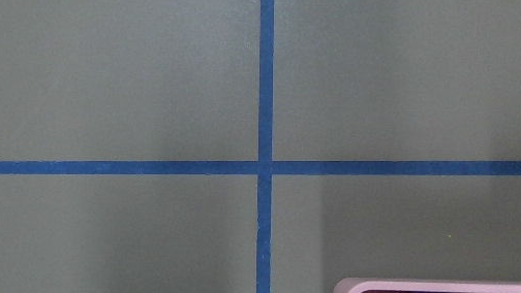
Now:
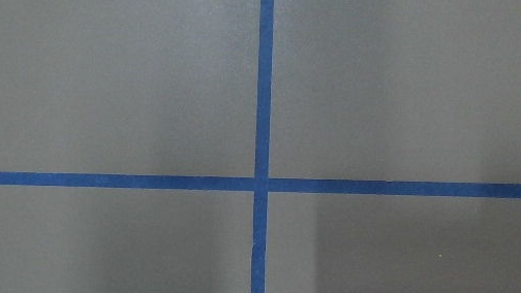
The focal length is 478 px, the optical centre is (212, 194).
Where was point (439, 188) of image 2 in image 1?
[447, 167]
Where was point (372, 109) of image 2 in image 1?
[377, 88]
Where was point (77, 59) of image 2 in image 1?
[76, 45]
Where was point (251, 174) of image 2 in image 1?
[255, 158]
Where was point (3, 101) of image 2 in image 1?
[3, 90]
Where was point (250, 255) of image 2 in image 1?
[255, 239]
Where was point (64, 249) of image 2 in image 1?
[68, 237]
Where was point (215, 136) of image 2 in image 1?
[217, 120]
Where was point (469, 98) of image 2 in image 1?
[477, 74]
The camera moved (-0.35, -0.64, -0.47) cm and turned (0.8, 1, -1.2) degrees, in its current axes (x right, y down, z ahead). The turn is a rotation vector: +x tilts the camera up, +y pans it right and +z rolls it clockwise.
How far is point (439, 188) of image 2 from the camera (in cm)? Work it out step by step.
In image 1: (447, 167)
Lens distortion: small
With the camera's turn undone = (447, 167) rotated by (-0.8, -1, 1.2) degrees = (437, 179)
Parallax in y = 179 - 188 = -9 px, too small to triangulate
Estimated depth: about 34.1 cm
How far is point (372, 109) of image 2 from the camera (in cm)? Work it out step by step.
In image 1: (377, 88)
Lens distortion: small
With the camera's turn undone = (377, 88) rotated by (-0.8, -1, 1.2) degrees = (369, 99)
Parallax in y = 99 - 109 = -10 px
Pixels from centre = 99 - 194 = -95 px
Depth = (focal length * move down - pixels from centre * move ahead) / parallax = (478 * (-0.64) - (-95) * (-0.47)) / (-10) = (-305.92 - 44.65) / (-10) = -350.57 / (-10) = 35.1 cm
